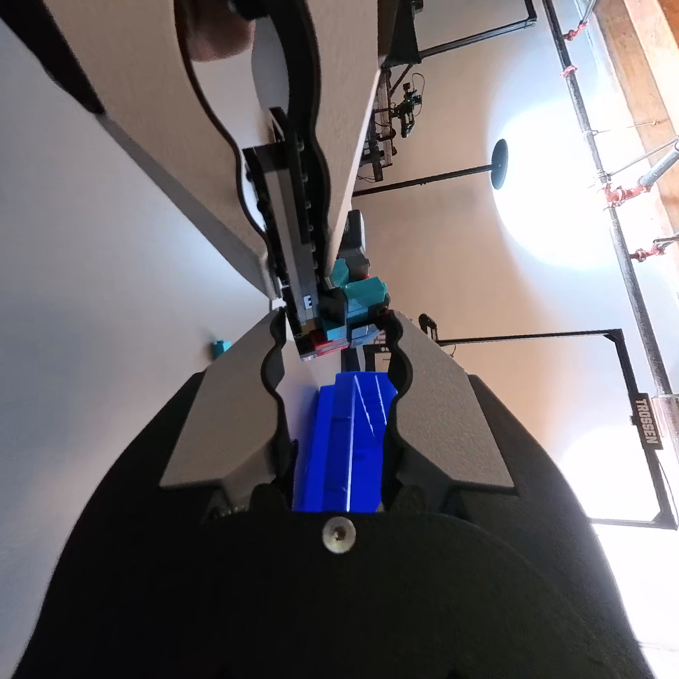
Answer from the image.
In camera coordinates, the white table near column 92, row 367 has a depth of 11.0 centimetres.
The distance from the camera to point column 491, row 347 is 257.8 centimetres.
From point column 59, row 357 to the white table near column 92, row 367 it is 1.2 centimetres.
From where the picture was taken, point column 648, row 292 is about 237.4 centimetres away.
